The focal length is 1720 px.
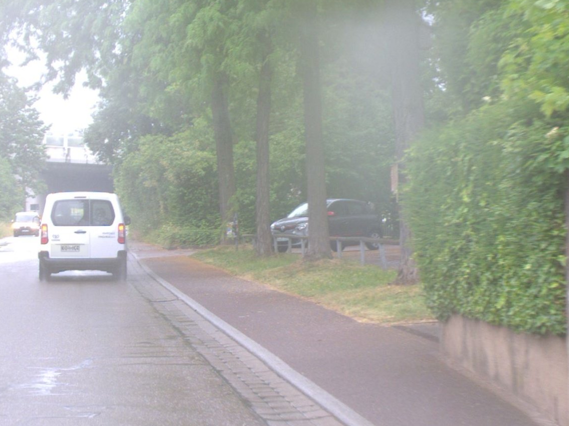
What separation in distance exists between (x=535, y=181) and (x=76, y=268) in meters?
24.4

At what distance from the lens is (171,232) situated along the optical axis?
67.1 meters

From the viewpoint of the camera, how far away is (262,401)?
13144 millimetres

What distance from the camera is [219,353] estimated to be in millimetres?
17502

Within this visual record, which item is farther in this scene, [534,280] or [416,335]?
[416,335]

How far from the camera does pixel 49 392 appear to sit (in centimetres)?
1353

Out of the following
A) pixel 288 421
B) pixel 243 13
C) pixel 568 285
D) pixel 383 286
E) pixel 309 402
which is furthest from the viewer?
pixel 243 13

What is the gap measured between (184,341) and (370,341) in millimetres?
2273

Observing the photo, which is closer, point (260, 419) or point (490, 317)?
point (260, 419)

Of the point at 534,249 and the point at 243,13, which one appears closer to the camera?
the point at 534,249

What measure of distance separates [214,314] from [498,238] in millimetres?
11608

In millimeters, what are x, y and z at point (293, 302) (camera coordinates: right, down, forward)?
(120, 1281, 24773)

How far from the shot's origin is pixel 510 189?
1172cm

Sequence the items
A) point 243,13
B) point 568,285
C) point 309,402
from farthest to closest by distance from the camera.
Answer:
point 243,13, point 309,402, point 568,285

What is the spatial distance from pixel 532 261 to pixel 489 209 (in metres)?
1.34

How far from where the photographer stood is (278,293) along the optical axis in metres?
27.2

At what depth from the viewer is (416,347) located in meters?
16.4

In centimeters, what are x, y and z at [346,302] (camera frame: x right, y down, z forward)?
(82, 118, 2271)

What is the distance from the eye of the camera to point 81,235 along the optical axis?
33.7 meters

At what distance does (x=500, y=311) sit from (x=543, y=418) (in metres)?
1.41

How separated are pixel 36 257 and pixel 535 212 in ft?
77.3

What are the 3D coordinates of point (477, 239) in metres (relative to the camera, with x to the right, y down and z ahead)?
(1.46, 0.20, 13.08)

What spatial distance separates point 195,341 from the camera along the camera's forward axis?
18.7 m
